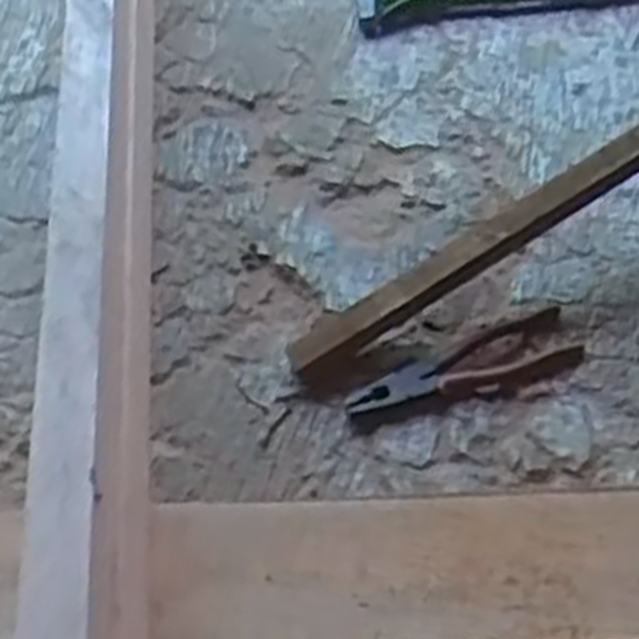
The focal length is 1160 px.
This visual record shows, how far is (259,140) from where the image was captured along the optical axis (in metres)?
1.14

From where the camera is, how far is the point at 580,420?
90.6 cm

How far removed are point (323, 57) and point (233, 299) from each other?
0.31 m

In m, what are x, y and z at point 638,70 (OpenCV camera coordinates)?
(0.314, -0.246, 1.142)

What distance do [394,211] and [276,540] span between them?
378 millimetres

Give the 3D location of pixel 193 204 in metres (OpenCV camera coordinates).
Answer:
(-0.118, -0.108, 1.099)

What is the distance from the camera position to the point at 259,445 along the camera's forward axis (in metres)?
0.92

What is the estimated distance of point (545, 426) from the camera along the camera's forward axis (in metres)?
0.91

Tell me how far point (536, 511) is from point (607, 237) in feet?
1.07

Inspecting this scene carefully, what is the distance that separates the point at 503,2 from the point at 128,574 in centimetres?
73.9

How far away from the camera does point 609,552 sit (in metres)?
0.77

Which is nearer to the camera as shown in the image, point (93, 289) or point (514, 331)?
point (93, 289)

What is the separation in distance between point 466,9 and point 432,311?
391 millimetres

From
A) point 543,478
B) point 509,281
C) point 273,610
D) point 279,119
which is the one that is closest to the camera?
point 273,610

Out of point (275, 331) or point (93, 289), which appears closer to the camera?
point (93, 289)

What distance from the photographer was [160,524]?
0.81m

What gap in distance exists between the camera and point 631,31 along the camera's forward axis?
3.893ft

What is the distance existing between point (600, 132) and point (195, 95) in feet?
1.32

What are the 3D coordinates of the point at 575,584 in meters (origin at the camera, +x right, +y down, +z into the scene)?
(0.169, 0.175, 0.755)

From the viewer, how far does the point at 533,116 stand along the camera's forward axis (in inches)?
43.78

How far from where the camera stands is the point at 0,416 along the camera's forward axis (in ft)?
3.19

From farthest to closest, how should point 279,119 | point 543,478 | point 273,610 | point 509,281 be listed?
1. point 279,119
2. point 509,281
3. point 543,478
4. point 273,610

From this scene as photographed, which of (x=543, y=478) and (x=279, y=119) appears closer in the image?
(x=543, y=478)
